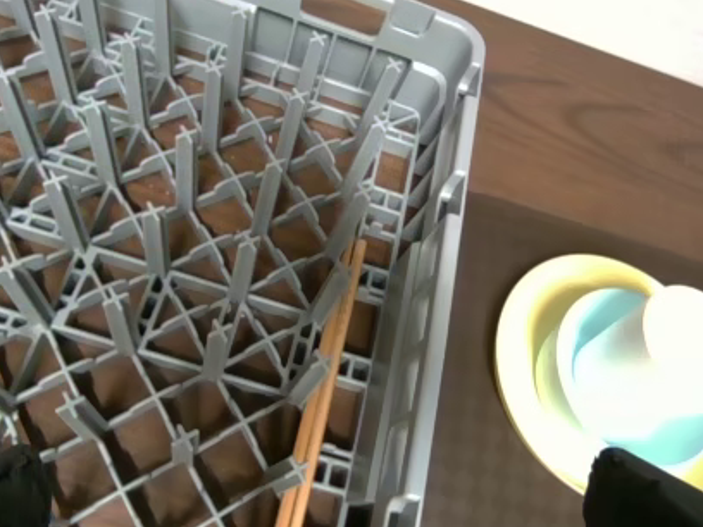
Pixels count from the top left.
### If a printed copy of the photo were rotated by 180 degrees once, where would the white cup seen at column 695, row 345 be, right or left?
left

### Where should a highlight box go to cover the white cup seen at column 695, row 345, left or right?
right

